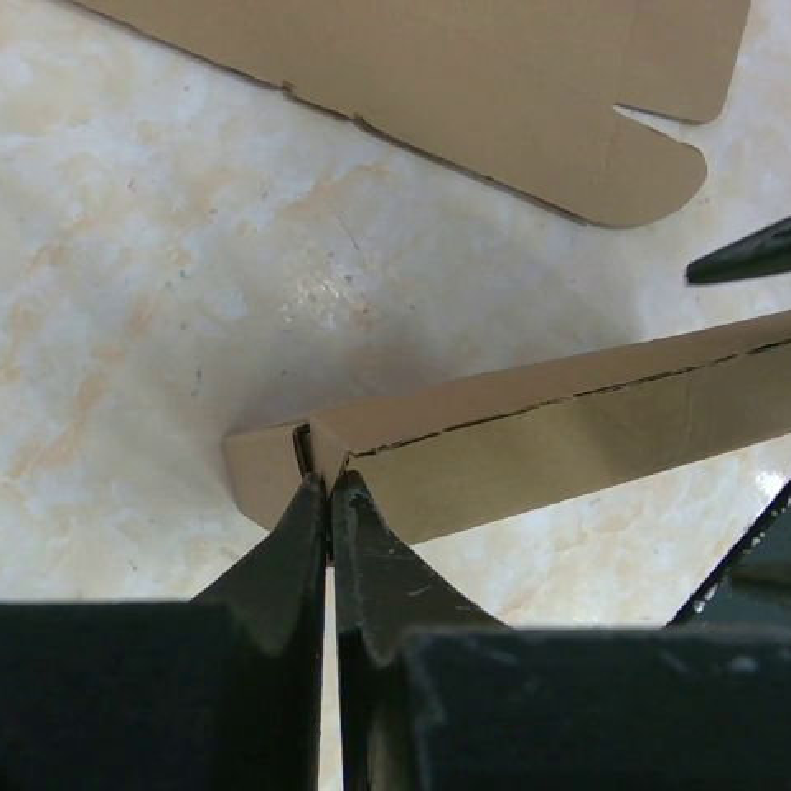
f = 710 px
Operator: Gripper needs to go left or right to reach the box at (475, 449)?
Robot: right
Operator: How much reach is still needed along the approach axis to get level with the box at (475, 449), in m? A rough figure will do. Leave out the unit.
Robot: 0.01
